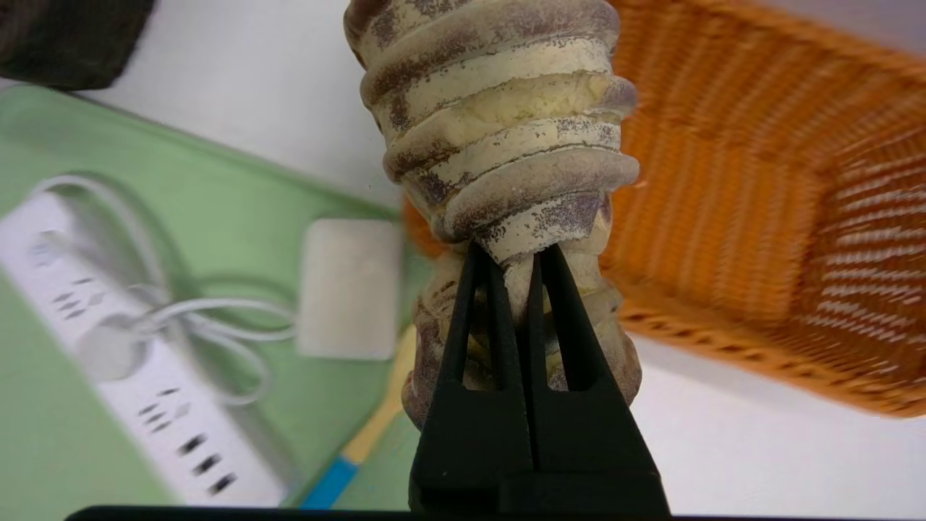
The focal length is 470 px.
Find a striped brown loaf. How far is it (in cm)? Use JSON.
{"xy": [499, 138], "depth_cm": 9.4}
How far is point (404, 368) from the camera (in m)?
0.299
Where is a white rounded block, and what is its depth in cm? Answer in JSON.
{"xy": [351, 290], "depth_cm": 28.4}
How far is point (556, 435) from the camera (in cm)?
6.6
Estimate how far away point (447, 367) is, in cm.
7.8
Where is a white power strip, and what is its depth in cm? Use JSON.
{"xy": [95, 318], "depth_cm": 27.1}
